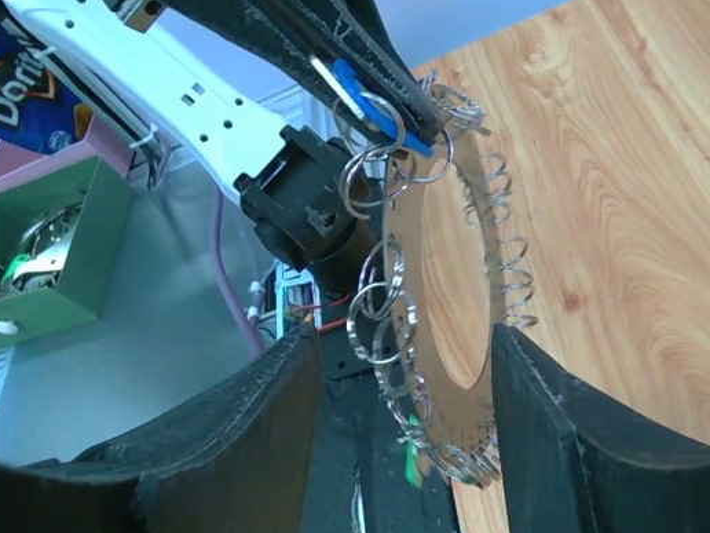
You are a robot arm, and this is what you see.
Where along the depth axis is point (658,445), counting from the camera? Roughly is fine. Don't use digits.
Seventy millimetres.
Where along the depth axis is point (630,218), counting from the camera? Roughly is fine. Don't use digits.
Four hundred thirty-seven millimetres.
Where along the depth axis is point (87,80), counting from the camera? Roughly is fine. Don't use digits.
Six hundred eighty-nine millimetres.
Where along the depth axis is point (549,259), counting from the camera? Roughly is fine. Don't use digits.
Four hundred forty-nine millimetres.
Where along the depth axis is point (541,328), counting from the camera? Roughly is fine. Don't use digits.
Four hundred twenty-three millimetres.
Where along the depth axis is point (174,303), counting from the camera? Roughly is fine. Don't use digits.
Six hundred fifteen millimetres.
